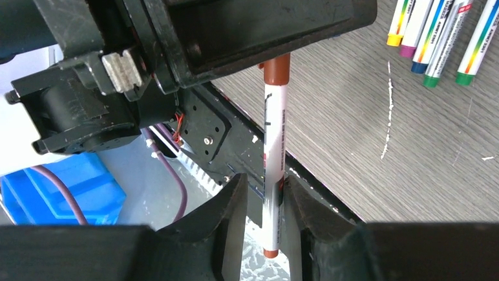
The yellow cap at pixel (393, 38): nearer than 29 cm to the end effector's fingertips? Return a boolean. true
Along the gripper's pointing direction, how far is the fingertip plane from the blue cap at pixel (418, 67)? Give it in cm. 8.4 cm
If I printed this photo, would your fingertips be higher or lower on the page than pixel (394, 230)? higher
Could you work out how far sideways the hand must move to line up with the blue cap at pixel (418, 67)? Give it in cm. 10.8 cm to the right
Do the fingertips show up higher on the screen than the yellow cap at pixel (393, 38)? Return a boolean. false
